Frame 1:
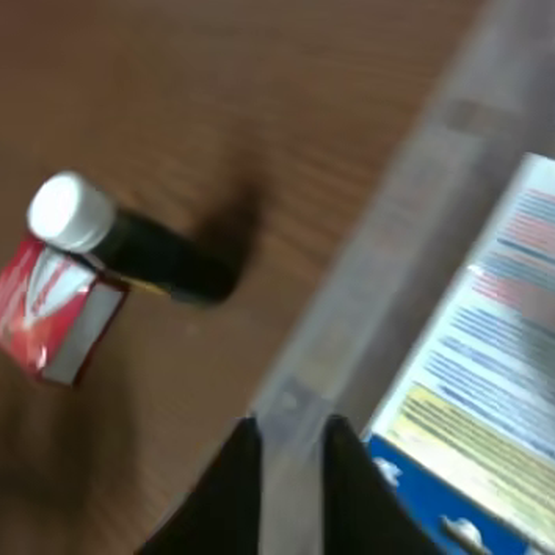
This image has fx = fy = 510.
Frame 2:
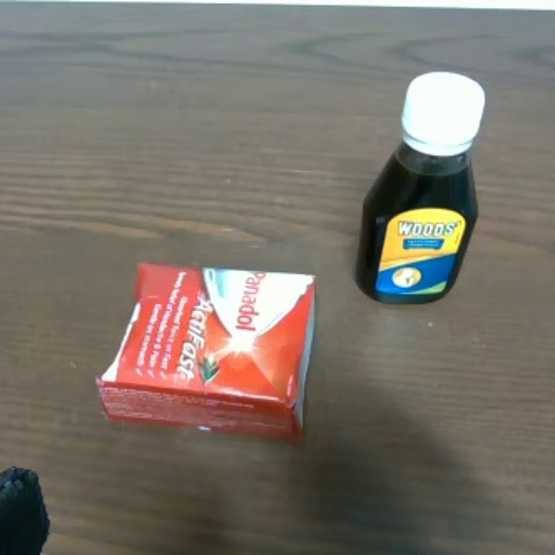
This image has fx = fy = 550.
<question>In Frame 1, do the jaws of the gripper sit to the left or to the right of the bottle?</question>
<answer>right</answer>
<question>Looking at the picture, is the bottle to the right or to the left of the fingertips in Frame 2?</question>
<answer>right</answer>
